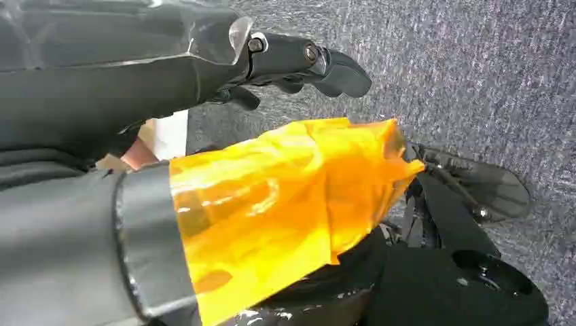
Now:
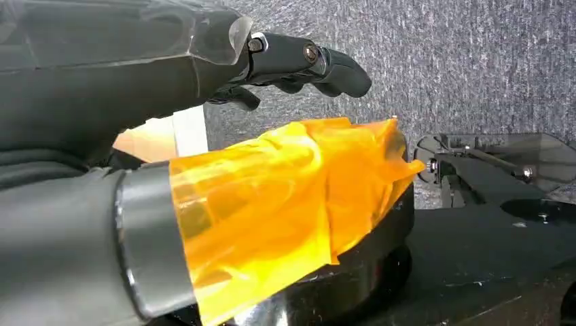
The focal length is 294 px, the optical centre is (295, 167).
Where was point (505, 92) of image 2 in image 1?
[487, 122]
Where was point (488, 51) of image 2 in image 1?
[485, 79]
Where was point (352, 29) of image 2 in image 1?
[365, 17]
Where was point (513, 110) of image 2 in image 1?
[489, 141]
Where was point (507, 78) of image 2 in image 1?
[493, 110]
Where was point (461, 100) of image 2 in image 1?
[447, 118]
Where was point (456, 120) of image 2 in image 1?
[436, 136]
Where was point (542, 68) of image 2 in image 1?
[526, 110]
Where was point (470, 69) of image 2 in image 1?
[463, 91]
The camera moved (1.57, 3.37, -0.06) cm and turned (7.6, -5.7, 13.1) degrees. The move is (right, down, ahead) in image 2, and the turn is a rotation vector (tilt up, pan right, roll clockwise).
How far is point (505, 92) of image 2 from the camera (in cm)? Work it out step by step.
Same point in image 1: (487, 122)
Lens distortion: small
With the camera's turn undone = (487, 122) rotated by (-7.6, 5.7, -13.1) degrees = (515, 112)
Shift in y = 112 − 92 = 20 px
Pixels from centre = 112 − 167 = -55 px
Depth = (focal length × move down − pixels from centre × move ahead) / shift = (294 × 3.37 − (-55) × (-0.06)) / 20 = (990.78 − 3.3) / 20 = 987.48 / 20 = 49.4 cm
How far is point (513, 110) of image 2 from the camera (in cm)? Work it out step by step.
Same point in image 1: (489, 141)
Lens distortion: small
With the camera's turn undone = (489, 141) rotated by (-7.6, 5.7, -13.1) degrees = (523, 130)
Shift in y = 130 − 110 = 20 px
Pixels from centre = 130 − 167 = -37 px
Depth = (focal length × move down − pixels from centre × move ahead) / shift = (294 × 3.37 − (-37) × (-0.06)) / 20 = (990.78 − 2.22) / 20 = 988.56 / 20 = 49.4 cm
